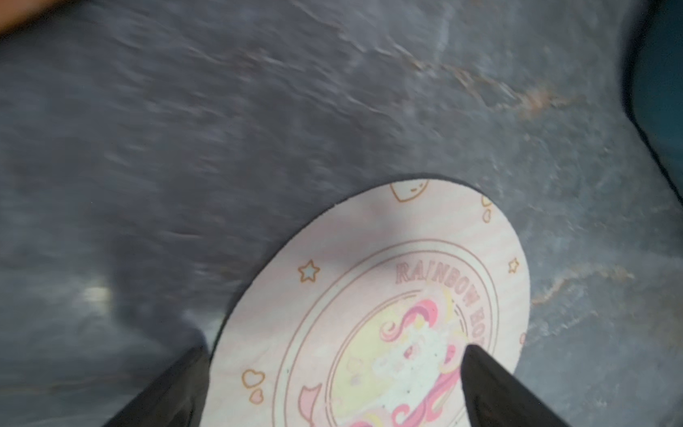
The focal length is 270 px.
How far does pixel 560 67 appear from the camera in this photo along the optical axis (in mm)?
142

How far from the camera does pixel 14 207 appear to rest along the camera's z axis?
6.9cm

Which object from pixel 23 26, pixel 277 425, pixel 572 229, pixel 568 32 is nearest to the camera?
pixel 23 26

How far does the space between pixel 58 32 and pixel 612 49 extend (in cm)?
23.9

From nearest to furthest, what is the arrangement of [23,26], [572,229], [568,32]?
[23,26], [568,32], [572,229]

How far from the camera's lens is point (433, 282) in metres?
0.137

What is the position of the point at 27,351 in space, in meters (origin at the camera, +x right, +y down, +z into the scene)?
(-0.097, 0.040, 0.078)

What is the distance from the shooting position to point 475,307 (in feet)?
0.511

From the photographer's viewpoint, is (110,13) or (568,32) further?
(568,32)

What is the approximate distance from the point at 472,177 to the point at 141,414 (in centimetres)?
14.7

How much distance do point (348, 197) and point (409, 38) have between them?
2.43 inches

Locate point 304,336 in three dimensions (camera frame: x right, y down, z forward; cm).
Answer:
(-1.5, 4.7, 11.2)

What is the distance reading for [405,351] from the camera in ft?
0.453

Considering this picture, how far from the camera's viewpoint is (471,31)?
116 millimetres

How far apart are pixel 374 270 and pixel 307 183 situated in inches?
1.83

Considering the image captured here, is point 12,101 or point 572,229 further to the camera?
point 572,229

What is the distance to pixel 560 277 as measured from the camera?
0.188 metres

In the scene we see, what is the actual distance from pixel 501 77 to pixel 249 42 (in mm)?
113

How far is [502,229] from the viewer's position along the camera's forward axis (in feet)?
0.495

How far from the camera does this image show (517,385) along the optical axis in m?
0.078

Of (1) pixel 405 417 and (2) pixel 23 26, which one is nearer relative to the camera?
(2) pixel 23 26

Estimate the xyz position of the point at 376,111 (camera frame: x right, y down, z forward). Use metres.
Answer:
(0.014, -0.037, 0.107)

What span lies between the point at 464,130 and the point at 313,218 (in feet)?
0.259
